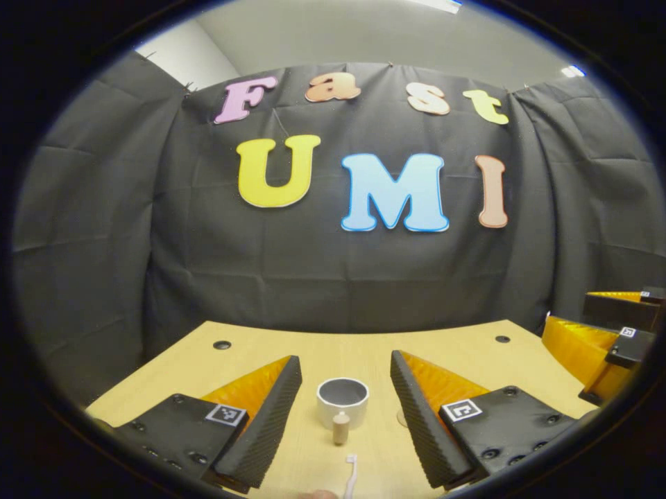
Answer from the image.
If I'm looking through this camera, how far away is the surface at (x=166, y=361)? roughly 38.4 centimeters
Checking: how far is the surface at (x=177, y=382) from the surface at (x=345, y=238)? roughly 65.0 centimeters
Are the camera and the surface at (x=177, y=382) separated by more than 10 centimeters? yes
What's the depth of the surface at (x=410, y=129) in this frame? roughly 63.5 centimeters
